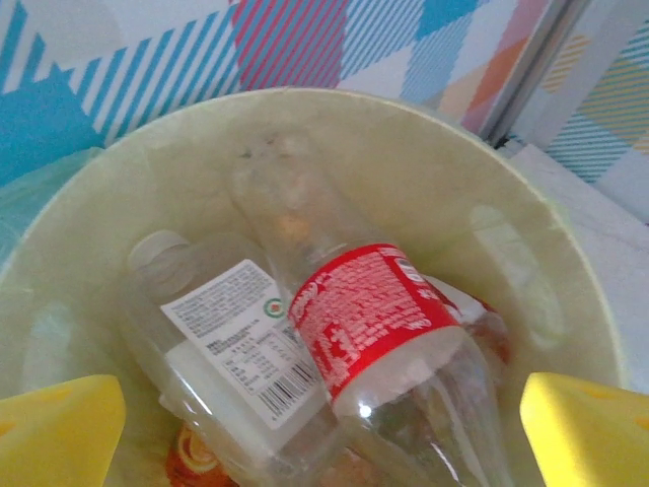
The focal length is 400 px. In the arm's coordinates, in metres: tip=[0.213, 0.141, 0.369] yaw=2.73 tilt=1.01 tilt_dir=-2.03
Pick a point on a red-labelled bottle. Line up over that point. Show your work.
Red-labelled bottle: pixel (370, 325)
Going straight down, the gripper lands at: (304, 441)
Gap right in the picture ≈ 0.022 m
Gap up in the picture ≈ 0.036 m
Picture right, in the arm's axes = (cos(yaw), sin(yaw)) = (cos(2.73), sin(2.73)) = (-0.916, 0.400)
Picture up, in the arm's axes = (-sin(yaw), cos(yaw)) = (-0.400, -0.916)
Move = gap right × picture right + gap up × picture up = 0.022 × (-0.916, 0.400) + 0.036 × (-0.400, -0.916) = (-0.035, -0.024) m
Goal = tip + move = (0.213, 0.141) + (-0.035, -0.024) = (0.178, 0.117) m
Distance to move = √((-0.035)² + (-0.024)²) = 0.042 m
Lined up before the move (within 0.02 m)? 0.042 ≥ 0.02, so no
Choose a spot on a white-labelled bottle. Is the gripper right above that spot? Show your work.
White-labelled bottle: pixel (234, 336)
Going straight down, the gripper lands at: (304, 441)
Gap right in the picture ≈ -0.036 m
Gap up in the picture ≈ 0.048 m
Picture right, in the arm's axes = (cos(yaw), sin(yaw)) = (cos(2.73), sin(2.73)) = (-0.916, 0.400)
Picture up, in the arm's axes = (-sin(yaw), cos(yaw)) = (-0.400, -0.916)
Move = gap right × picture right + gap up × picture up = -0.036 × (-0.916, 0.400) + 0.048 × (-0.400, -0.916) = (0.014, -0.058) m
Goal = tip + move = (0.213, 0.141) + (0.014, -0.058) = (0.227, 0.083) m
Distance to move = √(0.014² + (-0.058)²) = 0.060 m
Lined up (within 0.02 m)? 0.060 ≥ 0.02, so no
